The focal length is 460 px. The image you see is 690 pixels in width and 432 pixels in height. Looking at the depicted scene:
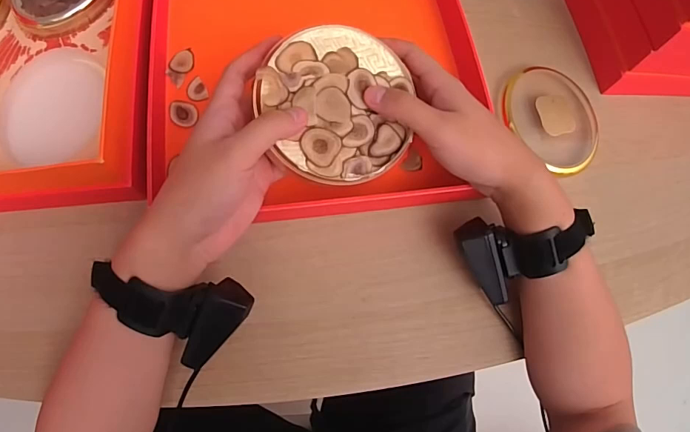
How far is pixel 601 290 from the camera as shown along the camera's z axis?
31.6 centimetres

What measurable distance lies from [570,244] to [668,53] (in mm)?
226

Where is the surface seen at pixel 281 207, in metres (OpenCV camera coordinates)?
(-0.048, -0.006, 0.342)

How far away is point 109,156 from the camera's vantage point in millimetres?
299

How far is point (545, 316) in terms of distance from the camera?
329 mm

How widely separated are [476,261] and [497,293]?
0.036 m

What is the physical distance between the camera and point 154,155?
34.2cm

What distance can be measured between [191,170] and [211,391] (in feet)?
0.636

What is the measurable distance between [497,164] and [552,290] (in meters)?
0.108

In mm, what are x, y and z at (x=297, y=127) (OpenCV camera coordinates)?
(-30, -57, 288)

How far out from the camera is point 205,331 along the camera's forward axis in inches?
11.88

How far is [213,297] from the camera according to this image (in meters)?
0.293

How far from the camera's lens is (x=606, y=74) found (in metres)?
0.434

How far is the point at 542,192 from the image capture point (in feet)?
1.005

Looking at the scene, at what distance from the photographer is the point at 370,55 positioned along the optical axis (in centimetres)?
32.4

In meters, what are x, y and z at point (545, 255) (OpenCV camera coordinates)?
(0.149, 0.030, 0.314)
